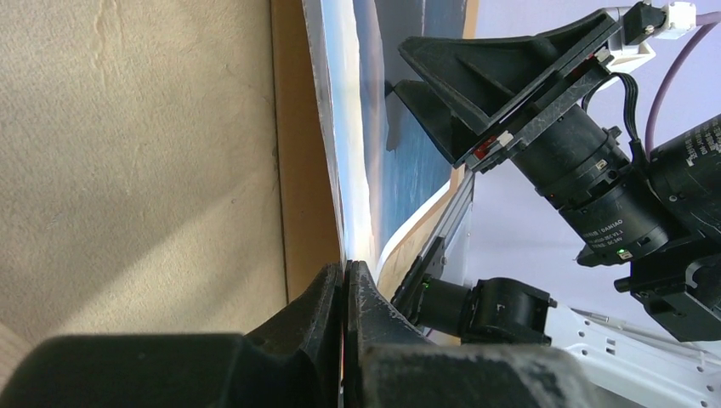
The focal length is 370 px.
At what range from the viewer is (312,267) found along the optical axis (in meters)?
0.224

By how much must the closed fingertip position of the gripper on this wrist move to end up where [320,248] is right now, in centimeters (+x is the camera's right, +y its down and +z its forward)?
(-2.0, 0.0, 7.3)

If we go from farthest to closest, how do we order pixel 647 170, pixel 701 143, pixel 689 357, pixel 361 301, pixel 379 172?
pixel 689 357 → pixel 379 172 → pixel 647 170 → pixel 701 143 → pixel 361 301

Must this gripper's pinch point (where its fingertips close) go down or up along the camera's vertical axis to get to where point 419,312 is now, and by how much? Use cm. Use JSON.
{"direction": "down", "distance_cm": 10.4}

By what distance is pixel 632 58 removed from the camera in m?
0.246

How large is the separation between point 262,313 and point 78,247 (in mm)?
107

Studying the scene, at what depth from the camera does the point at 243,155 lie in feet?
0.566

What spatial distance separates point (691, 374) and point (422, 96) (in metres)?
0.378

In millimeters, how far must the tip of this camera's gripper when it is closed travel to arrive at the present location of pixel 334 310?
50

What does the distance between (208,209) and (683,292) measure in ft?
0.916

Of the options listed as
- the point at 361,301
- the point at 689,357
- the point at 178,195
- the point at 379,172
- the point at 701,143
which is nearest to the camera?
the point at 361,301

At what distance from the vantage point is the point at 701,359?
1.194 ft

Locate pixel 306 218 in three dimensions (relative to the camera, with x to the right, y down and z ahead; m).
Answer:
(-0.034, 0.007, 0.211)

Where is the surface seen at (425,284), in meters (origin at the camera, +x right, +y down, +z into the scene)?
(0.075, 0.096, 0.458)

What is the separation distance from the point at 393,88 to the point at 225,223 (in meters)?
0.183

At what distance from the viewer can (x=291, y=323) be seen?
0.083m

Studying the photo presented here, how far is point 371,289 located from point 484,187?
24.48 inches

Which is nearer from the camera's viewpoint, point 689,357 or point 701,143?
point 701,143

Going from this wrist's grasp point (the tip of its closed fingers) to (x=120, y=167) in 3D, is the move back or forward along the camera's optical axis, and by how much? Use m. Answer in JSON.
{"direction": "back", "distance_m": 0.023}

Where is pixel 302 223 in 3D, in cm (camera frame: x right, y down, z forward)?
(-3.7, 0.9, 21.1)

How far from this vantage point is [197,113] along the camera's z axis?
14.8cm

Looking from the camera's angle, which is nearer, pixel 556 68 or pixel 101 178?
pixel 101 178

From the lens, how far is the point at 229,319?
7.34 inches

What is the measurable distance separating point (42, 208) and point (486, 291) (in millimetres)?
406

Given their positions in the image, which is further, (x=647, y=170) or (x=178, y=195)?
(x=647, y=170)

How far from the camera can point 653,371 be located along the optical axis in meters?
0.357

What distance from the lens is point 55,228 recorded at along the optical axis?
11.2 cm
